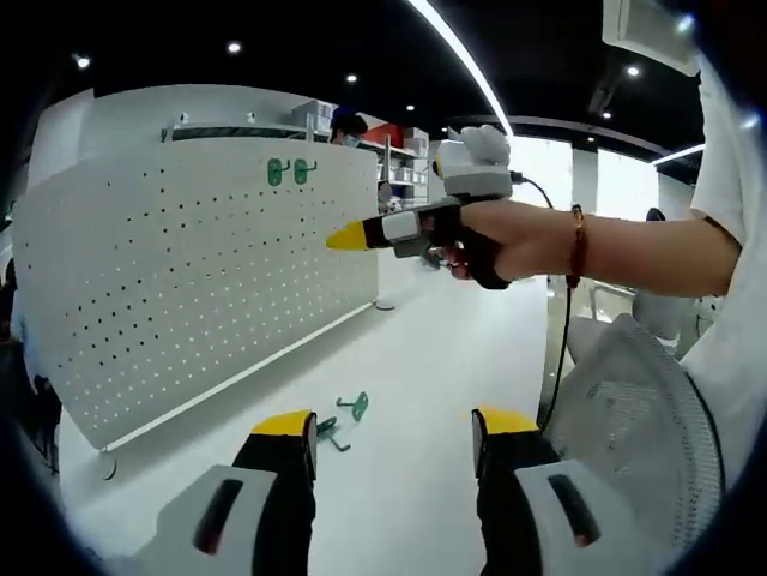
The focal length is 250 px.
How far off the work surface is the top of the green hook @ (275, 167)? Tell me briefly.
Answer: It reaches 32.9 centimetres.
